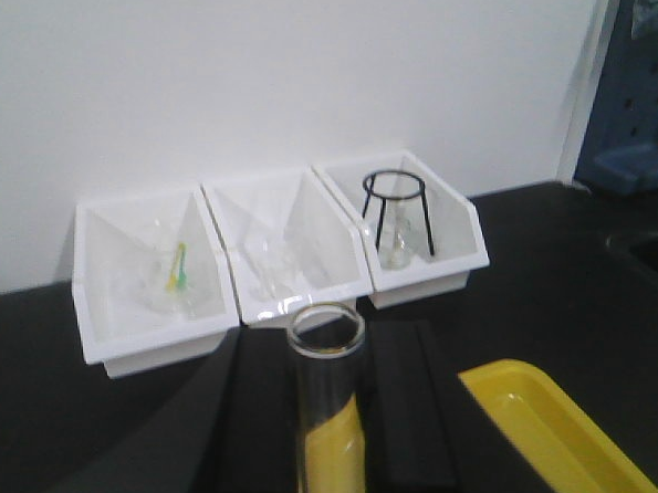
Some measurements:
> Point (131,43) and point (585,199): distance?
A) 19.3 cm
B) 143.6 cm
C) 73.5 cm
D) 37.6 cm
C
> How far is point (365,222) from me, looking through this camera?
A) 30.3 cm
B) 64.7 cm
B
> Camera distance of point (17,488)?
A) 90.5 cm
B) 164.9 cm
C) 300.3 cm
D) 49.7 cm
D
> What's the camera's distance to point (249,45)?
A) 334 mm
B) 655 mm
B
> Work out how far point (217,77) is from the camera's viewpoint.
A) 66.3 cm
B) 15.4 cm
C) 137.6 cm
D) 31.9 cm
A
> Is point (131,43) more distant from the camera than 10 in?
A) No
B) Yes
B
